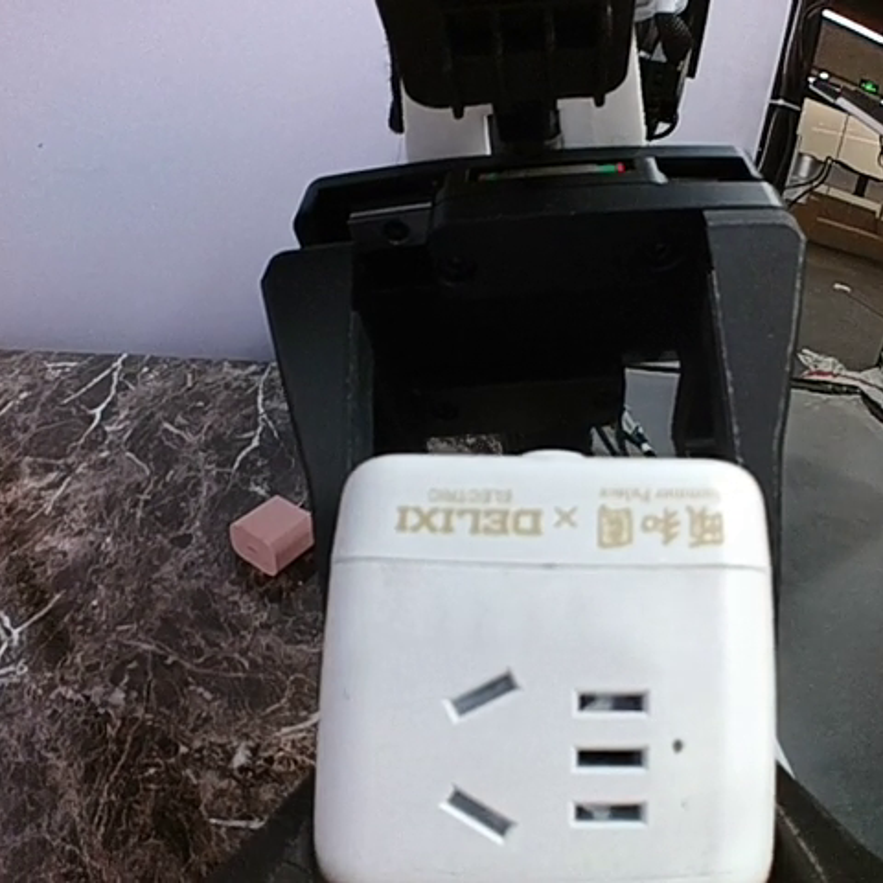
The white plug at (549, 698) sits 3.6 cm from the gripper's fingertips.
